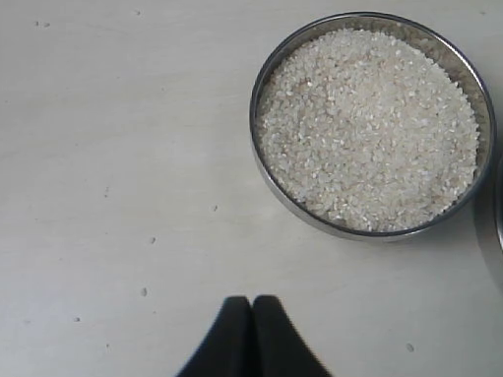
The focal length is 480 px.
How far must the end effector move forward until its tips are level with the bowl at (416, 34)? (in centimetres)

21.1 cm

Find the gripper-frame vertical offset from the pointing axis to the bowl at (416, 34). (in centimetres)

Up 6.4 cm

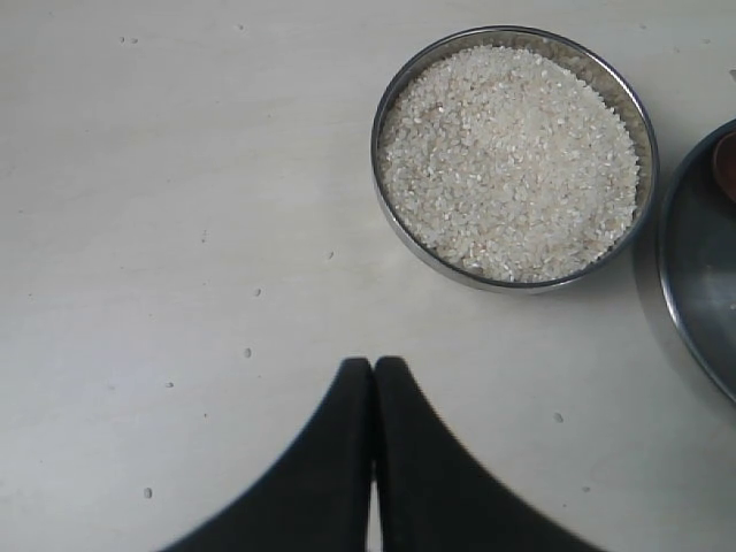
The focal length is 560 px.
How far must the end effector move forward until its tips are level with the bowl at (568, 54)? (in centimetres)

21.1 cm

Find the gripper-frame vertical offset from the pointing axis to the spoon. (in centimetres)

Up 0.8 cm

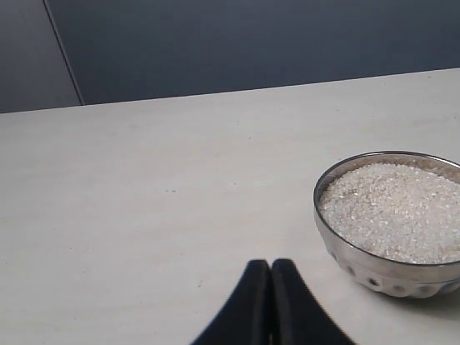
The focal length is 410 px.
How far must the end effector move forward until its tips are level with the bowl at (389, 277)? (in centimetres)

13.1 cm

